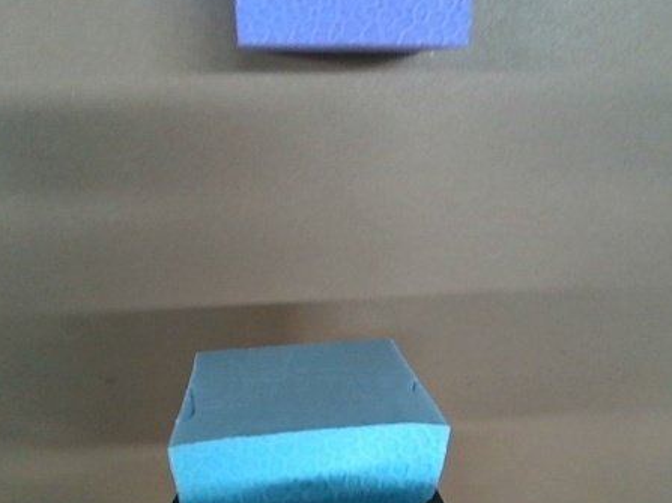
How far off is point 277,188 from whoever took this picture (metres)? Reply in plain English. Somewhere near 0.217 m.
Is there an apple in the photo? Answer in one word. No
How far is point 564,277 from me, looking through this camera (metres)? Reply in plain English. Around 0.237 m.
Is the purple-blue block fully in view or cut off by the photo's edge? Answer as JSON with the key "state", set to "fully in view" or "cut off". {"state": "cut off"}
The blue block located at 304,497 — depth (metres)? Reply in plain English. Roughly 0.121 m from the viewpoint.
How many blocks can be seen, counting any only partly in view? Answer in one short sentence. There are two blocks.
